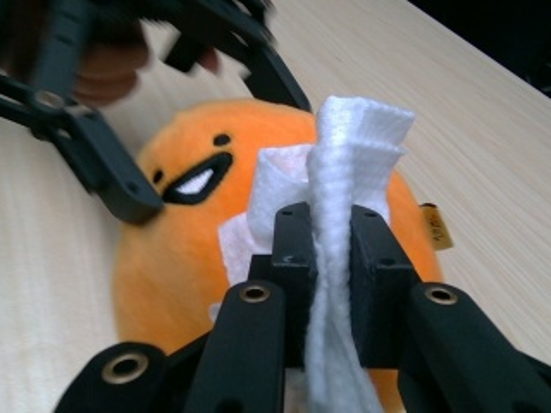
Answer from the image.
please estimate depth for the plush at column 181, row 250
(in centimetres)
11.0
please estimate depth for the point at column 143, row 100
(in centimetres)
29.6
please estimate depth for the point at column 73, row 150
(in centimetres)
12.5
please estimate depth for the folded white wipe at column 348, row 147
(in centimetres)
9.4
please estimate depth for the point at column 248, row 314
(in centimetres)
6.3
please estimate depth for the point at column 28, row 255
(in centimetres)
19.5
